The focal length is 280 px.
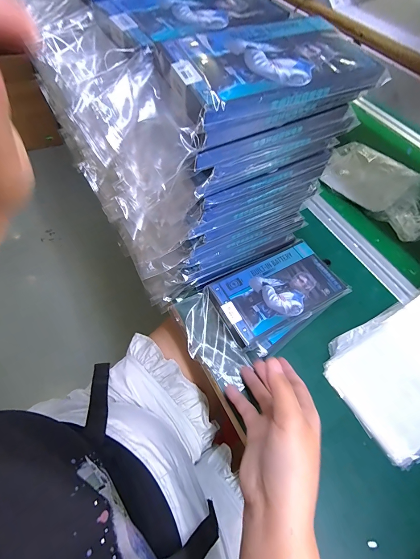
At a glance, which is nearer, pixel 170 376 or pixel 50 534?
pixel 50 534

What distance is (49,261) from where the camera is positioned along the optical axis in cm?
140.9

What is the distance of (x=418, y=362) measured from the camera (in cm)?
35.3

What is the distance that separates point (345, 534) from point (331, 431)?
9.3 cm

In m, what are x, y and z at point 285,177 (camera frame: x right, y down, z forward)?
(0.082, -0.112, 0.304)

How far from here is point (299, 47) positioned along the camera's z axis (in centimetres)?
22.9

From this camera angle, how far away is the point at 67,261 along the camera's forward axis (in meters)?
1.44

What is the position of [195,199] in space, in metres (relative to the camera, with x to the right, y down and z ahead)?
(-0.013, -0.072, 0.249)

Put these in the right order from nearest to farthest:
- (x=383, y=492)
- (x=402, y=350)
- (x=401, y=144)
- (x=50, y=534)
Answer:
1. (x=50, y=534)
2. (x=383, y=492)
3. (x=402, y=350)
4. (x=401, y=144)

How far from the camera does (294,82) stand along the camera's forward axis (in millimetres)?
207

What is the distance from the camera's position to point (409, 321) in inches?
15.01

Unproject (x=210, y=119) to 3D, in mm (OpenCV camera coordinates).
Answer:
(0, -111, 192)

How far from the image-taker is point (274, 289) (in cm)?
37.1

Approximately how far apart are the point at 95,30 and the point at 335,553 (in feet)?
1.88

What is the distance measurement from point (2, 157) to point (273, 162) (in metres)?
0.22

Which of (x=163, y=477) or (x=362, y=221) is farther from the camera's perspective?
(x=362, y=221)

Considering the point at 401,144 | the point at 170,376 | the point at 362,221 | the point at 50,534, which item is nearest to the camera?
the point at 50,534

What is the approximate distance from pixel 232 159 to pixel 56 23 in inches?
8.37

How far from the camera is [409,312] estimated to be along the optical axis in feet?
1.27

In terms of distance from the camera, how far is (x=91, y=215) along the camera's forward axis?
1498mm

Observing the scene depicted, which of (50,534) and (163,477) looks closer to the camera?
(50,534)

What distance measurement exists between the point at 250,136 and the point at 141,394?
0.38 m

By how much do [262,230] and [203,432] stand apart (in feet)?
1.07
